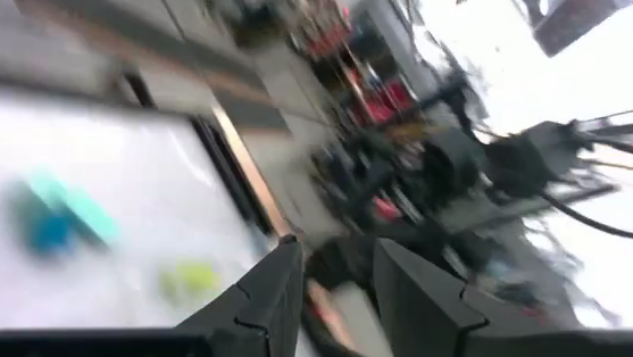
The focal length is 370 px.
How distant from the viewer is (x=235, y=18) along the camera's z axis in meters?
4.165

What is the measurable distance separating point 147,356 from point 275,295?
0.118 ft

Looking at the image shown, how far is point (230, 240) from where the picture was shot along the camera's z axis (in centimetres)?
60.2

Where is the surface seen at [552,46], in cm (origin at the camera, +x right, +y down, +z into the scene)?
(210.7, -118.0, 334.2)

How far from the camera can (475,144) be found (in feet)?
1.129

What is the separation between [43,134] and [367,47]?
528.7cm

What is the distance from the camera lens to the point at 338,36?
5348 mm

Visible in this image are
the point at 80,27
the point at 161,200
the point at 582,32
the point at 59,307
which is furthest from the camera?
the point at 582,32

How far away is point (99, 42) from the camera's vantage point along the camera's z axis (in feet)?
6.600

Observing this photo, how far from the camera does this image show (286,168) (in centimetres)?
343.7

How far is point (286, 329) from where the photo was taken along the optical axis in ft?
0.242

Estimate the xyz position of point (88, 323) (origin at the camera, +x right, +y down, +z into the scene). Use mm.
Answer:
(-213, 135, 330)

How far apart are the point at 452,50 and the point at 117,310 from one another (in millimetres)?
4841

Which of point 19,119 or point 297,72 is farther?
point 297,72

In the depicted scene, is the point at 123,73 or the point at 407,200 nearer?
the point at 407,200

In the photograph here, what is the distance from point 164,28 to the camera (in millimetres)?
2798

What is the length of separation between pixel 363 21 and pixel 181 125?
5.047m

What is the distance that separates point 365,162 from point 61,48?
76.22 inches

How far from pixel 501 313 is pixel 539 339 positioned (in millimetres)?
23

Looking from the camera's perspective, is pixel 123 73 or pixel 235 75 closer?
pixel 123 73

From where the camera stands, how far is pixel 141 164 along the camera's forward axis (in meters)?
0.514

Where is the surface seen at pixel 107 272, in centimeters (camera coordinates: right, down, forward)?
(-22.1, 9.9, 37.7)

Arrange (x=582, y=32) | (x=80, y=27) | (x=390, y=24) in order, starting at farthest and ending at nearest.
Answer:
1. (x=390, y=24)
2. (x=582, y=32)
3. (x=80, y=27)
